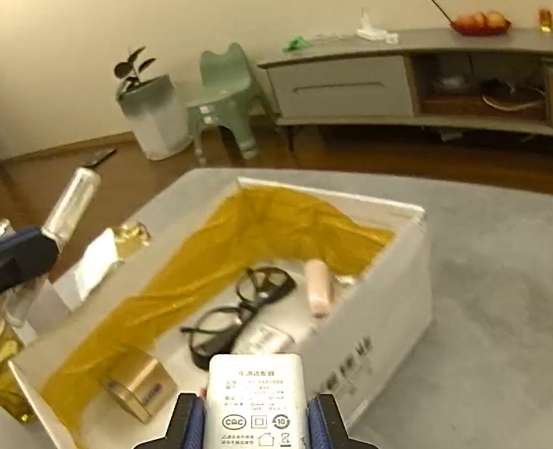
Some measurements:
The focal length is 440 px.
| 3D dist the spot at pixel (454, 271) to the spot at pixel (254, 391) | 0.37 m |
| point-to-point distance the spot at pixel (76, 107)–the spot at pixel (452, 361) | 3.52 m |
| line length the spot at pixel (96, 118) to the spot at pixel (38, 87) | 0.79 m |
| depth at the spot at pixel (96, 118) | 3.18 m |
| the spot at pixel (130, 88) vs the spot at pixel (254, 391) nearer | the spot at pixel (254, 391) |
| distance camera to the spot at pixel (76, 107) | 3.21 m |
